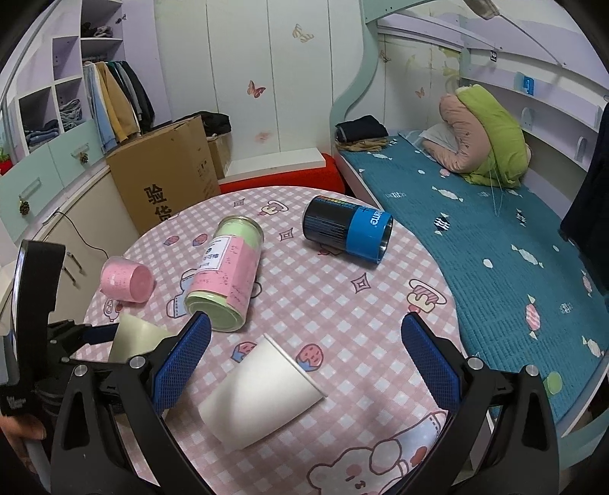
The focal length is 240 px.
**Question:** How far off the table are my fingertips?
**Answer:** 11.3 cm

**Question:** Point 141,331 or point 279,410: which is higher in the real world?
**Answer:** point 141,331

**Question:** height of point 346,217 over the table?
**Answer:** 6.0 cm

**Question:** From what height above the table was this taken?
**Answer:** 22.6 cm

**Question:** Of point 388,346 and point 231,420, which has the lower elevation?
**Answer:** point 388,346

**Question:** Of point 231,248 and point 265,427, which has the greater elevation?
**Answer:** point 231,248

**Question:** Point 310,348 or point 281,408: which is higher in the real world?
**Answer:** point 281,408

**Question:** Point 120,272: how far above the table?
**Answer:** 5.6 cm

